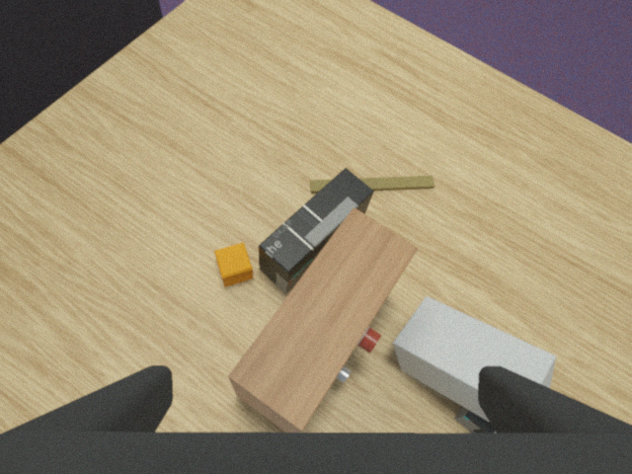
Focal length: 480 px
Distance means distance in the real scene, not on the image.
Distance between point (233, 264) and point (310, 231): 0.060 m
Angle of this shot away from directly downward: 26 degrees
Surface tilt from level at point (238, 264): 0 degrees
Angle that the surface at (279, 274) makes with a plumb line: 0 degrees
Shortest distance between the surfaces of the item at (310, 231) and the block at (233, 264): 0.006 m
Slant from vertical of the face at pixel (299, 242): 90 degrees
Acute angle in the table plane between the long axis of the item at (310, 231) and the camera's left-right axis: 47 degrees
